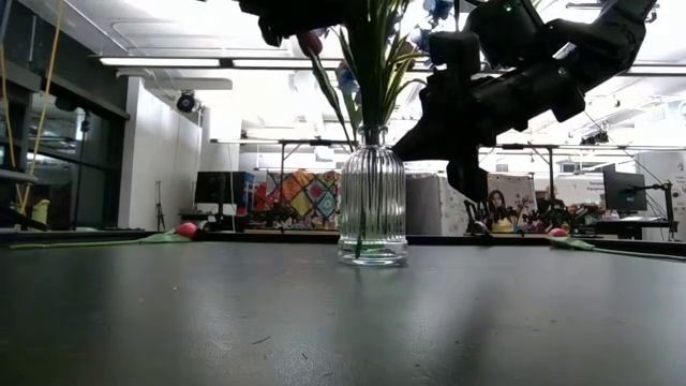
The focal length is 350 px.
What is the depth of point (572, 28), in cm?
35.1
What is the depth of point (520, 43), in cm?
36.1
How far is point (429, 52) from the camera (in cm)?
34.2
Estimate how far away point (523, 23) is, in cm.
36.3
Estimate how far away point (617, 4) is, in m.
0.371
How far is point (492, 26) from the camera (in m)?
0.371
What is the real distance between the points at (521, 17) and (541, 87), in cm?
7.8
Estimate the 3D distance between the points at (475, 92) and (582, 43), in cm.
11.7
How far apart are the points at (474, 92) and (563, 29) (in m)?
0.110
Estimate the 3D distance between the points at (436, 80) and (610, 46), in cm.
16.7
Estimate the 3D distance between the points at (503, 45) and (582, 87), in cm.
10.7
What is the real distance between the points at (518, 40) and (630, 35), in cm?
10.6
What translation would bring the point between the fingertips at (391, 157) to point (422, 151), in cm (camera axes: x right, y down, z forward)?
3.0, -0.5, -0.4
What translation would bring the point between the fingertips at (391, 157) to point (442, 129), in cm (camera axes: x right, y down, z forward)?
4.5, -2.4, -2.1
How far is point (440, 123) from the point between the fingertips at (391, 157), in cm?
5.6
